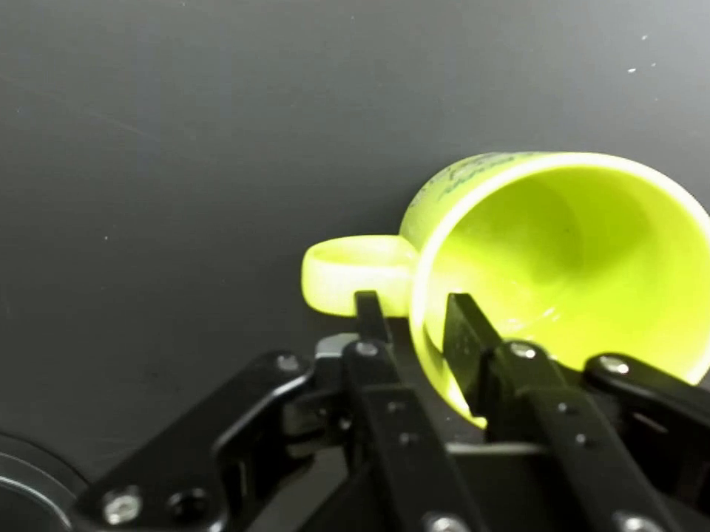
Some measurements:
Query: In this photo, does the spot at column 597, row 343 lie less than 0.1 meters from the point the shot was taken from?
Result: No.
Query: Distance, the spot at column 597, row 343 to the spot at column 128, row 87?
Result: 21.8 centimeters.
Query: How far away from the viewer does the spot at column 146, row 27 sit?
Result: 22.4 centimeters.
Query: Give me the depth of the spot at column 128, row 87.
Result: 23.0 centimeters.
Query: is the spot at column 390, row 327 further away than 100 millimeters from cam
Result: Yes.
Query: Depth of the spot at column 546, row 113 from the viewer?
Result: 23.0 centimeters.
